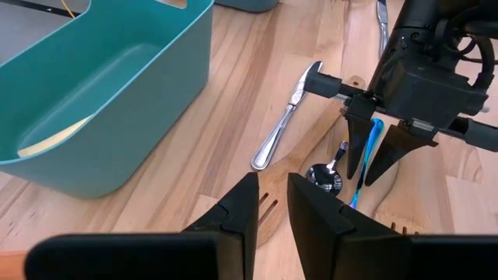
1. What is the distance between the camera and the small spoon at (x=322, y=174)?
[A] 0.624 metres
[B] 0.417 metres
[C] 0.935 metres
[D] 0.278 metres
D
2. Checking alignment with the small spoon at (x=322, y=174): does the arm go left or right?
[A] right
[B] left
A
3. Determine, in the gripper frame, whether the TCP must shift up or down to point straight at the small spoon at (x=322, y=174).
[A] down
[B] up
A
